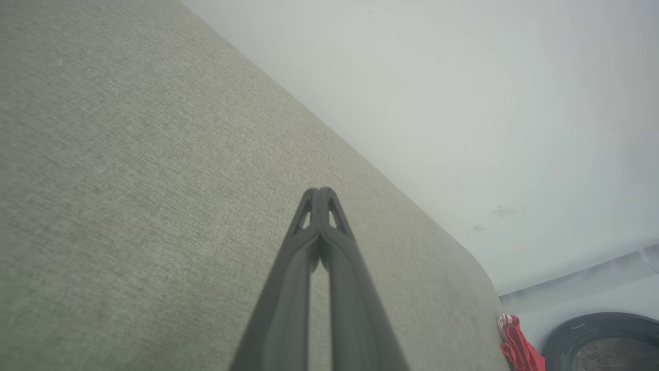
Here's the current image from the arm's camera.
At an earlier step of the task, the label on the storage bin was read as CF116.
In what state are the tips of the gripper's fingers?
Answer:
The tips of the gripper's fingers are closed together.
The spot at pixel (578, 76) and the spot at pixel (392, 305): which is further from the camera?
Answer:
The spot at pixel (578, 76)
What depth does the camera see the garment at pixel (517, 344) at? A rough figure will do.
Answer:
44 centimetres
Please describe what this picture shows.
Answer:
The picture shows a grey gripper in front of a broad greyish-beige textured surface beside a white wall, with a red and white fabric-like item and a dark round object at the lower right.
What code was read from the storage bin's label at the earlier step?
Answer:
CF116
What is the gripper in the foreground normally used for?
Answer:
Grasping and holding objects
